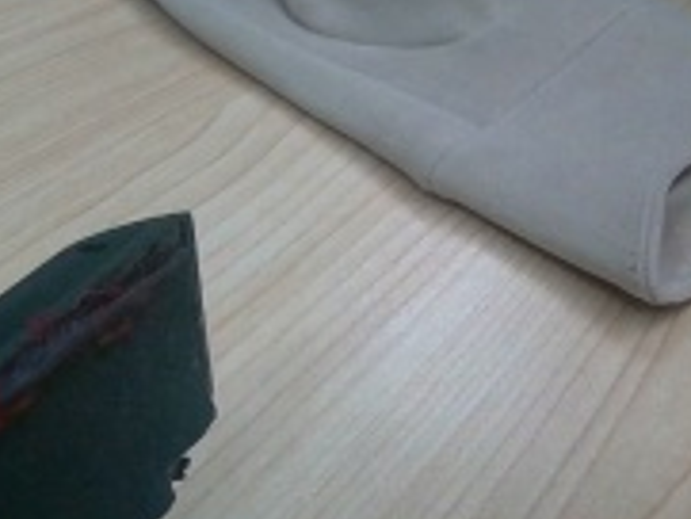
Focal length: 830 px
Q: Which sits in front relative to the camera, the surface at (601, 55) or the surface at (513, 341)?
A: the surface at (513, 341)
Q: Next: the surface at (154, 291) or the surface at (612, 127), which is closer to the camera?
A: the surface at (154, 291)
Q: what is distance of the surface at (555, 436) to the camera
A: about 13.9 centimetres
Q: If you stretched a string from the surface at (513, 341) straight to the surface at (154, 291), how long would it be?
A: about 8.5 centimetres
